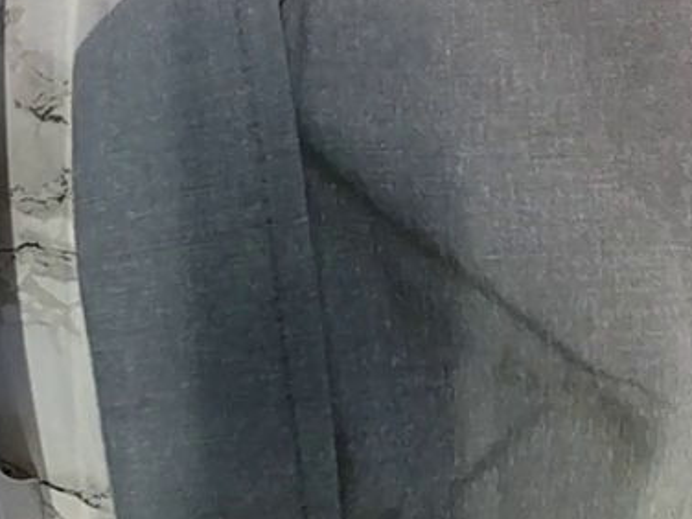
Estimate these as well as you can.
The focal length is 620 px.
Q1. From the camera, how far is the point at (431, 420)? Use centimeters. No need to be exact.
A1. 12

Q2. How far are the point at (337, 359) and the point at (431, 420) from each other? Use centimeters. No need to be exact.
A2. 2

Q3. So how far away from us is the point at (573, 455) in this picture? Use centimeters. No need to be exact.
A3. 12

Q4. How far away from the viewer does the point at (337, 359) sit? Use centimeters. No need to be exact.
A4. 12

